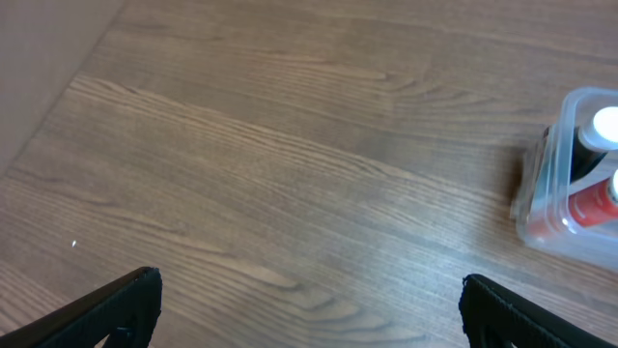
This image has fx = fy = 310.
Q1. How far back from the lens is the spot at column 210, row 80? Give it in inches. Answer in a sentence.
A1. The spot at column 210, row 80 sits 17.6 in from the camera.

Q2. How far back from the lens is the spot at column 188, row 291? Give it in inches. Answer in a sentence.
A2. The spot at column 188, row 291 sits 13.7 in from the camera.

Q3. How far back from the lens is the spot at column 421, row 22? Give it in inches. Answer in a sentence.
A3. The spot at column 421, row 22 sits 17.0 in from the camera.

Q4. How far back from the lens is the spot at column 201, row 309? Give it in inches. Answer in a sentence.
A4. The spot at column 201, row 309 sits 13.3 in from the camera.

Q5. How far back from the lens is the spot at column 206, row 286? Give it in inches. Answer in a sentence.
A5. The spot at column 206, row 286 sits 13.6 in from the camera.

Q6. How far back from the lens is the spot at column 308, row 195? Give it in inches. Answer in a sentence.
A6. The spot at column 308, row 195 sits 14.4 in from the camera.

